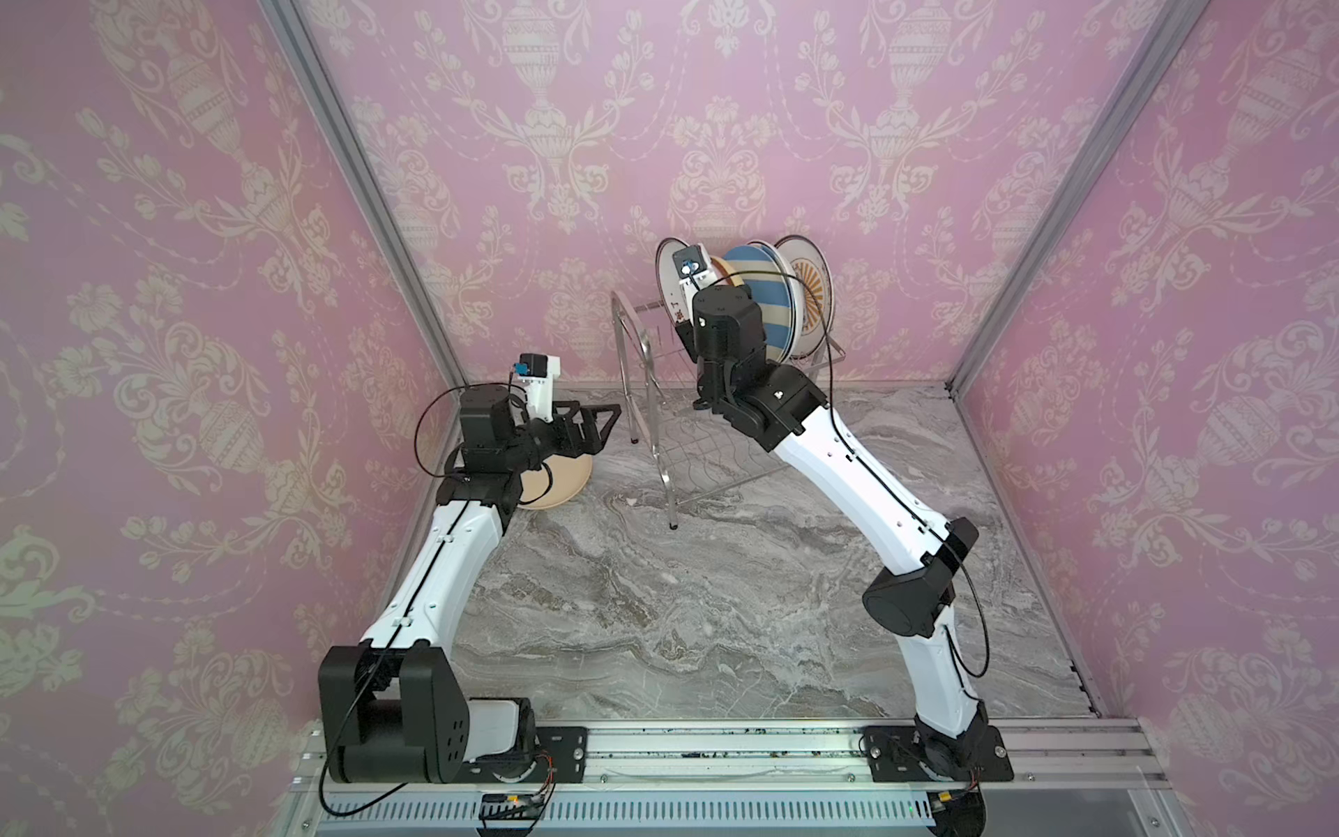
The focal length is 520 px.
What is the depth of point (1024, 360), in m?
1.042
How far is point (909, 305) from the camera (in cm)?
109.6
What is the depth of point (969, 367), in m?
1.198
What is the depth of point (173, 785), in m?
0.575
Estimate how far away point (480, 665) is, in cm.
84.2
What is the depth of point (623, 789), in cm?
73.1
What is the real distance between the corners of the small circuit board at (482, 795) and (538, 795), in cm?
7.9
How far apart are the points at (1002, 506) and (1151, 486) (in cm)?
32.2
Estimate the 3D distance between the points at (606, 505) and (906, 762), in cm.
64.5
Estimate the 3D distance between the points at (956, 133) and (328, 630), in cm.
127.7
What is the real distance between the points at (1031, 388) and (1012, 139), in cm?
45.6
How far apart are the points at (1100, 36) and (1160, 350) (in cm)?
45.3
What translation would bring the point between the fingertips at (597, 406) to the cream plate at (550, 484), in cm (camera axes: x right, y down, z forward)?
-5.6, 11.4, -6.6
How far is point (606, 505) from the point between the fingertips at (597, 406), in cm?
29.9
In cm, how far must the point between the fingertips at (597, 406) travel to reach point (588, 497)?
29.9
